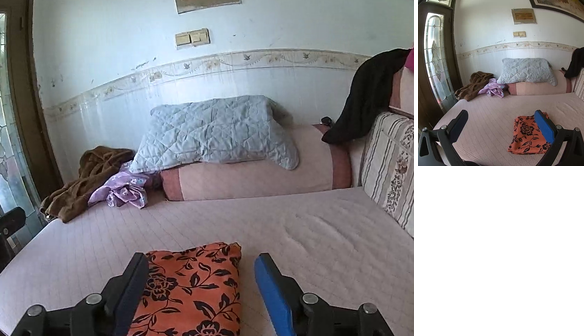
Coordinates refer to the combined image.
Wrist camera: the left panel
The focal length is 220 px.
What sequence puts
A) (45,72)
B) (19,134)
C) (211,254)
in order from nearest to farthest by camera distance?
(211,254)
(19,134)
(45,72)

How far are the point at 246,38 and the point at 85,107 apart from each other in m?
0.99

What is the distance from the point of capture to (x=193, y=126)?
84.0 cm

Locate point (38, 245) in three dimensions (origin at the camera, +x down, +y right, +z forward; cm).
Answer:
(27.9, -65.8, 61.6)

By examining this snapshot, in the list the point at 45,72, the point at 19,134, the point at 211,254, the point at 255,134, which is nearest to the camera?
the point at 211,254

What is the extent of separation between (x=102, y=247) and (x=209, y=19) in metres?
1.10

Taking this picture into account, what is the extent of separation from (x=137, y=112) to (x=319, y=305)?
1188mm

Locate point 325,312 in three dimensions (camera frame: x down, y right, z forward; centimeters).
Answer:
(5.3, 4.7, 6.1)

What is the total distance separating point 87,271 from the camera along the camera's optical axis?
1.592 feet

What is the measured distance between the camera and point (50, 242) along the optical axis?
0.64 meters

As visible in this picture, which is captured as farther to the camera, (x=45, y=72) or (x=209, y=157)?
(x=45, y=72)

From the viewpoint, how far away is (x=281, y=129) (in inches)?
30.35

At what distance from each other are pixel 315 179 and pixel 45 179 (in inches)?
58.75

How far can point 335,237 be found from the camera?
498mm

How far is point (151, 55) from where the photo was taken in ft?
3.29

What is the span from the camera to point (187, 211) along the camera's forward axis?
757 millimetres

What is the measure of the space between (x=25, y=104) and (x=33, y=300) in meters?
1.16

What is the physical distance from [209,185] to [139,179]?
0.902 feet

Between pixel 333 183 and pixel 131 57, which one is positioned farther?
pixel 131 57

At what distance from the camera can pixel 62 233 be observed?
69.0 centimetres

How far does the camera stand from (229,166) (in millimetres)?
820

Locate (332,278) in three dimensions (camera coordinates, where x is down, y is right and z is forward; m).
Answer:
(0.233, 0.282, 0.374)

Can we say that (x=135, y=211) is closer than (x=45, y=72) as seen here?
Yes
